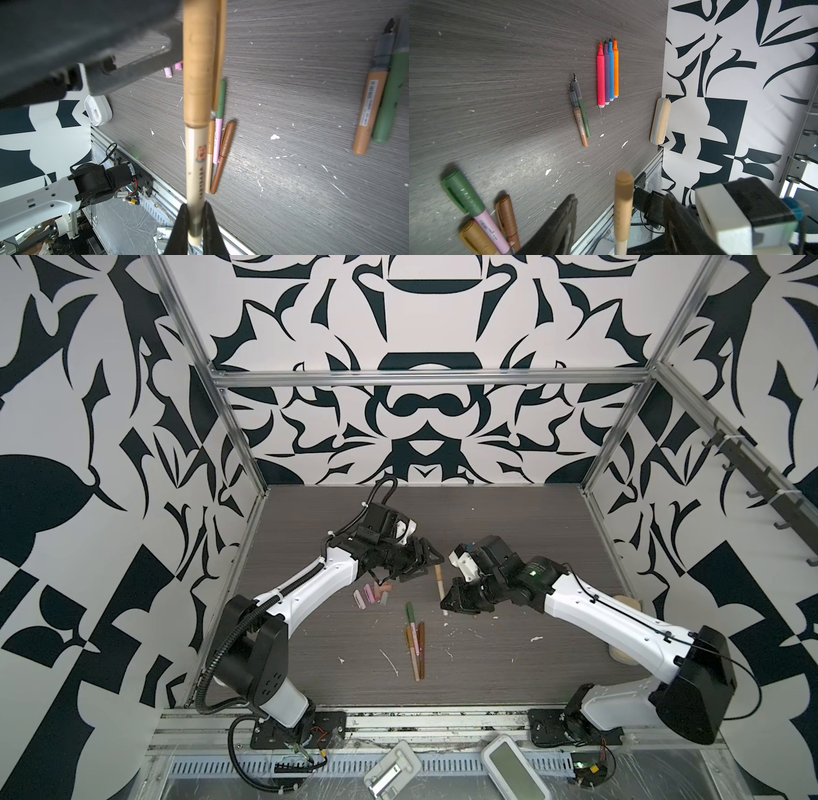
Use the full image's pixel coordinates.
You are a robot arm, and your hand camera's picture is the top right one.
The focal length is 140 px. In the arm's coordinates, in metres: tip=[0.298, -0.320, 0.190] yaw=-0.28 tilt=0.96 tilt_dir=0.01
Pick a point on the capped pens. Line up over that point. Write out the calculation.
Capped pens: at (488, 223)
Going straight down, the gripper lands at: (511, 143)
Offset right in the image: about -0.040 m
Offset up in the image: about -0.085 m
Image right, in the arm's axes = (cos(yaw), sin(yaw)) = (cos(-0.28), sin(-0.28)) = (0.961, -0.276)
Image up, in the arm's axes = (-sin(yaw), cos(yaw)) = (0.276, 0.961)
Move = offset right * image right + offset up * image up = -0.040 * (0.961, -0.276) + (-0.085) * (0.276, 0.961) = (-0.062, -0.071) m
New position = tip + move = (0.298, -0.320) + (-0.062, -0.071) = (0.236, -0.391) m
Length of the move = sqrt((-0.062)^2 + (-0.071)^2) = 0.094 m
Lined up before moving (within 0.02 m)? 0.094 >= 0.02, so no
